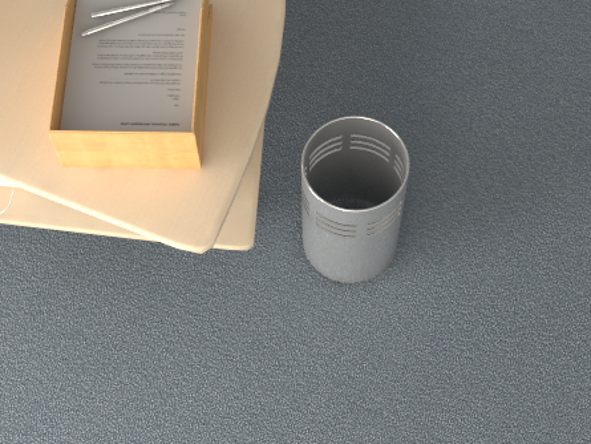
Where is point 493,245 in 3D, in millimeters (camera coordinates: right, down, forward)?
(431, 50, 2603)

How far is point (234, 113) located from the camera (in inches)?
75.2

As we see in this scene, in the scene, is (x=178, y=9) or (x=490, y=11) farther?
(x=490, y=11)

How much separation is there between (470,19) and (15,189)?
118 cm

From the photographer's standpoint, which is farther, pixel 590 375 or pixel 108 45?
pixel 590 375

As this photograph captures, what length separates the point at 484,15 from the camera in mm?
2850

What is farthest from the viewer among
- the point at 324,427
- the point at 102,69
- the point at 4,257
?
the point at 4,257

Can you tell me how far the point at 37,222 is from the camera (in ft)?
7.65

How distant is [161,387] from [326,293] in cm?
41

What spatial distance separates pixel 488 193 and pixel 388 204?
48 centimetres

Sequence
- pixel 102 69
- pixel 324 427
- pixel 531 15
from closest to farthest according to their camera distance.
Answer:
pixel 102 69, pixel 324 427, pixel 531 15

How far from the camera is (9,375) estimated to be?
2.49 metres

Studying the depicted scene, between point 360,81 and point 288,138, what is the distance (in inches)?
8.9

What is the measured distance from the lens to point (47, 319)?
100 inches

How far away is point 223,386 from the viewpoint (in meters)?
2.48

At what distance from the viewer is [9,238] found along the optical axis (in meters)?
2.62

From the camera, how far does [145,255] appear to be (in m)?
2.60

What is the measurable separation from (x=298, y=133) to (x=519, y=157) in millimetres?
504

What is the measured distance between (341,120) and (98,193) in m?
0.64

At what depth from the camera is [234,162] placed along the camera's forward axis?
1874 mm

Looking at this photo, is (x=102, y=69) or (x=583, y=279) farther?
(x=583, y=279)

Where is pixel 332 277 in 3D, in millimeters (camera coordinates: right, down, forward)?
(80, 119, 2562)

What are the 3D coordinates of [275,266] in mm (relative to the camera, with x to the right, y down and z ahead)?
(-45, 97, 2590)
